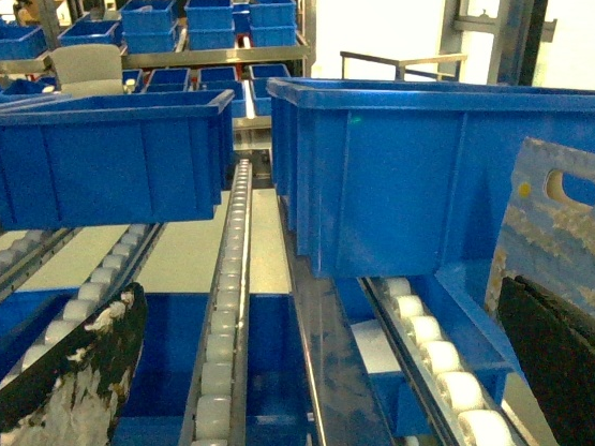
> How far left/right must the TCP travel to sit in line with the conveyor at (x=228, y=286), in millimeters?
That's 69 millimeters to the left.
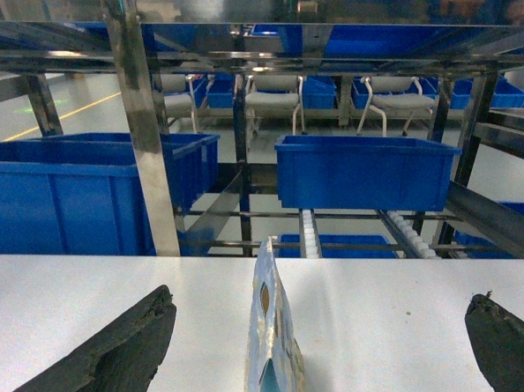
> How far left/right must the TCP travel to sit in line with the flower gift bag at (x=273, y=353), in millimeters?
That's 19 millimeters to the left.
